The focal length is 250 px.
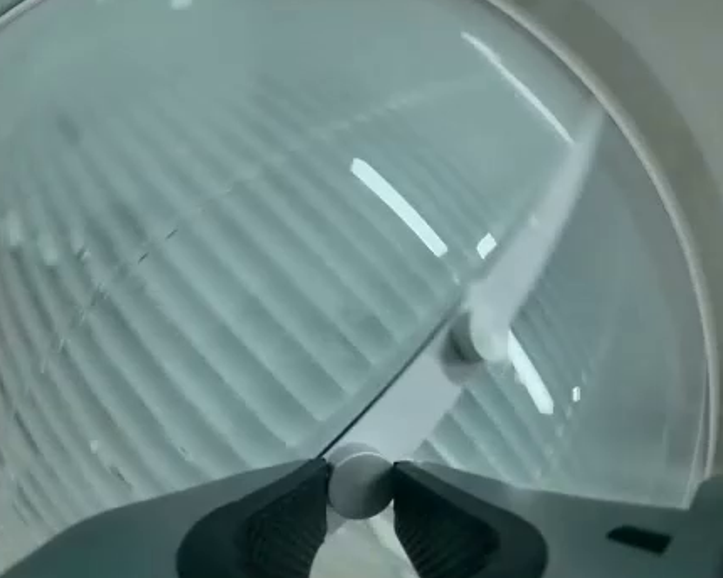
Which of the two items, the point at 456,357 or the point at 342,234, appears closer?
the point at 456,357

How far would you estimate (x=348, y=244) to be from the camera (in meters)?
0.158

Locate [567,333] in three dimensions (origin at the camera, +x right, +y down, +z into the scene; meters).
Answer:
(0.202, 0.036, 0.207)

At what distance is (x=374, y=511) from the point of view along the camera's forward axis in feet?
0.270

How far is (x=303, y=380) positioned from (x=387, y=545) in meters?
0.121

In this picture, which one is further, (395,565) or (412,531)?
(395,565)

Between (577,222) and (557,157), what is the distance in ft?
0.353

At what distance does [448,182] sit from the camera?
20.5cm

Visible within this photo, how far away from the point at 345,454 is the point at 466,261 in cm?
15.4

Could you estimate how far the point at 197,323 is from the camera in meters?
0.118

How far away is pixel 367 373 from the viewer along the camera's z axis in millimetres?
135

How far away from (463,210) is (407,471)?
0.190m

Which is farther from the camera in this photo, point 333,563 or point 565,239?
point 565,239

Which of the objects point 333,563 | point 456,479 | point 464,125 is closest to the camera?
point 456,479

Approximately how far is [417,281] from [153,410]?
0.171m

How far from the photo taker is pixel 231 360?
118 mm

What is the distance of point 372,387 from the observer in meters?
0.132

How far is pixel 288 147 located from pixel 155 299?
131 millimetres

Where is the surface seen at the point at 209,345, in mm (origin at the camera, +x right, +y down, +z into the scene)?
(-79, 27, 117)

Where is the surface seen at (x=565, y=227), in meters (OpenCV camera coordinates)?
(0.238, -0.080, 0.255)

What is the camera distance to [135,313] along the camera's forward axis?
10.9 centimetres

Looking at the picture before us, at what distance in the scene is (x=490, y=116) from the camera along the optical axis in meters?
0.272

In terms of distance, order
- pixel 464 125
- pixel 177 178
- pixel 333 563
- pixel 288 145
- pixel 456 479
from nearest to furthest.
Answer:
1. pixel 456 479
2. pixel 333 563
3. pixel 177 178
4. pixel 288 145
5. pixel 464 125
